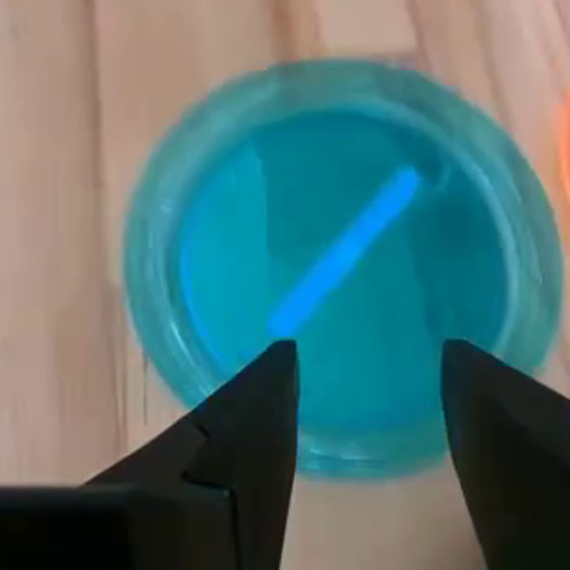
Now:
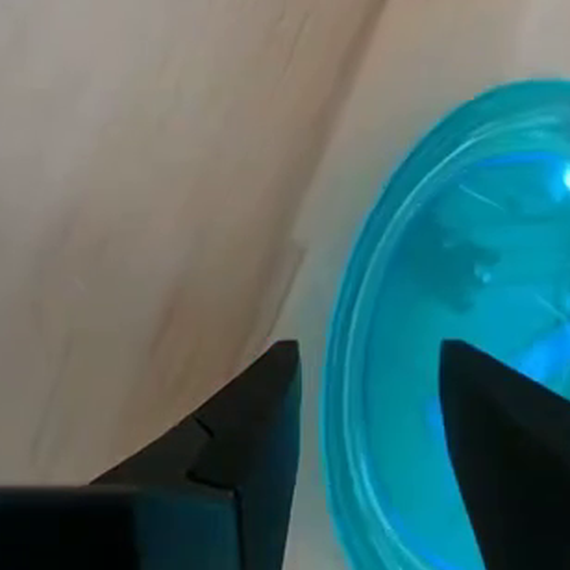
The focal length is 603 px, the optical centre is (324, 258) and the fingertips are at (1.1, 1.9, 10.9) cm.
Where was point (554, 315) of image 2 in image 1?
[345, 215]
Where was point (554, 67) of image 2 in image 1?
[242, 63]
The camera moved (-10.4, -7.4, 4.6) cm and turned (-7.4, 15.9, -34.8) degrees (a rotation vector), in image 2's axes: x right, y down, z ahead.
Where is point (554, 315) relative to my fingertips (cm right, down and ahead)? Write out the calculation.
Same point in image 1: (345, 215)
Lens distortion: small
Without the rotation = (345, 215) rotated by (7.4, -15.9, 34.8) degrees = (230, 108)
Parallax in x = 230 - 554 = -324 px
Pixels from centre = 230 - 324 = -94 px
Depth = (focal length · move right - pixels from centre · move ahead) / parallax = (603 · (-10.4) - (-94) · 4.6) / (-324) = (-6271.2 - (-432.4)) / (-324) = -5838.8 / (-324) = 18.0 cm
Right of the camera = (x - centre x) · depth / focal length = (554 - 324) · 18.0 / 603 = 6.9 cm
Down from the camera = (y - centre y) · depth / focal length = (315 - 258) · 18.0 / 603 = 1.7 cm
From the fingertips = (right, down, depth) - fingertips = (6.9, 1.7, 18.0) - (1.1, 1.9, 10.9) = (5.8, -0.2, 7.1) cm
Would closing now pinch that exact spot? no
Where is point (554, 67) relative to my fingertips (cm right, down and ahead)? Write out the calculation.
Same point in image 1: (242, 63)
Lens distortion: small
Without the rotation = (242, 63) rotated by (7.4, -15.9, 34.8) degrees = (231, -101)
Parallax in x = 231 - 554 = -323 px
Pixels from centre = 231 - 324 = -93 px
Depth = (focal length · move right - pixels from centre · move ahead) / parallax = (603 · (-10.4) - (-93) · 4.6) / (-323) = (-6271.2 - (-427.8)) / (-323) = -5843.4 / (-323) = 18.1 cm
Right of the camera = (x - centre x) · depth / focal length = (554 - 324) · 18.1 / 603 = 6.9 cm
Down from the camera = (y - centre y) · depth / focal length = (67 - 258) · 18.1 / 603 = -5.7 cm
From the fingertips = (right, down, depth) - fingertips = (6.9, -5.7, 18.1) - (1.1, 1.9, 10.9) = (5.8, -7.6, 7.2) cm
Would closing now pinch that exact spot? no
